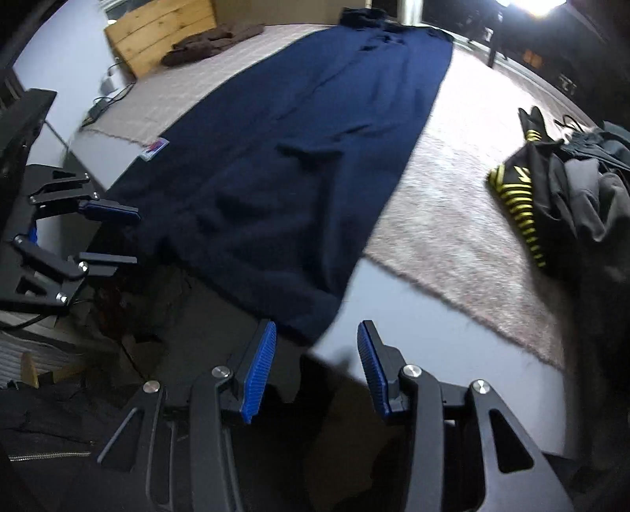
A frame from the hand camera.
how far is the table near (433, 342) from the pale blanket near (452, 236) in real life
Measure in inches. No need to be exact. Use a full sentence.
Taking depth into account, the pale blanket near (452, 236) and the table near (433, 342) are 3 inches apart.

I'd like the distance from the camera to the table near (433, 342). Measure in inches. No need to be exact. Use a full sentence.
The estimated depth of the table near (433, 342) from the camera is 4 inches.

What is the depth value of the pale blanket near (452, 236) (inches)? No need to be exact. Use a full sentence.
The camera sees the pale blanket near (452, 236) at a depth of 5 inches.

